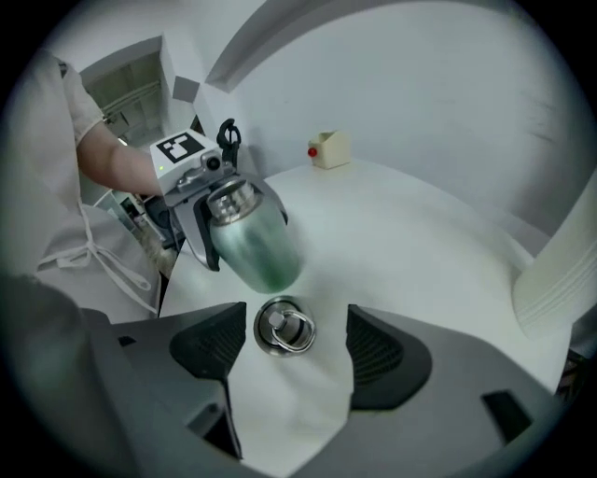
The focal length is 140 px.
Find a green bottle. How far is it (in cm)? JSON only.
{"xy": [247, 226], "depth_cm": 10.1}
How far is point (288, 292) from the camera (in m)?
0.169
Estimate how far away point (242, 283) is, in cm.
19.6
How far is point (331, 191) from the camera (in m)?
0.323
